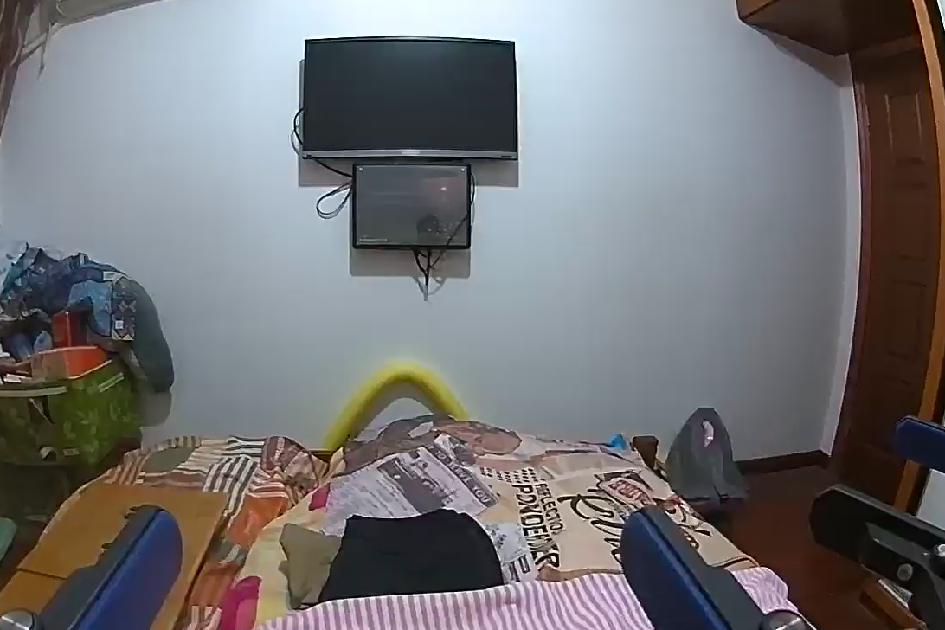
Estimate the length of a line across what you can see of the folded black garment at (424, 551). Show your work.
Physical span ≈ 22.9 cm
Endpoints: (333, 559), (494, 546)
Span in the image = √((494 - 333)² + (559 - 546)²) = 162 px
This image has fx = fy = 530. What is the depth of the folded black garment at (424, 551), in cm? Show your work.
Depth = focal length · physical span / span in the image = 530 · 22.9 / 162 = 74.9 cm
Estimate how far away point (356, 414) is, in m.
1.899
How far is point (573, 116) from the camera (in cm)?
169.2
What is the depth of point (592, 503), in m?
0.889
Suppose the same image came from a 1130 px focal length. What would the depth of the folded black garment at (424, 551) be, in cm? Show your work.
Depth = focal length · physical span / span in the image = 1130 · 22.9 / 162 = 159.7 cm
